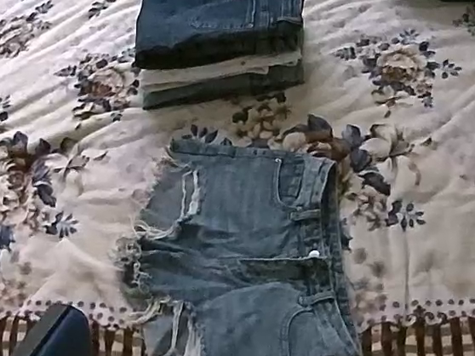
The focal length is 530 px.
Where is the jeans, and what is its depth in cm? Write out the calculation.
Location: (235, 254)
Opposite edges: (124, 281), (341, 250)
Size in the image = √((341 − 124)² + (281 − 250)²) = 219 px
True size ≈ 34.8 cm
Distance = focal length × true size ÷ size in the image = 530 × 34.8 ÷ 219 = 84.2 cm
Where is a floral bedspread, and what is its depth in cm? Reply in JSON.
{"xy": [8, 161], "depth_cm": 93.6}
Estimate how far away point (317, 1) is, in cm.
118.0
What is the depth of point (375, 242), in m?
0.834
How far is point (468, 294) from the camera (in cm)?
77.5
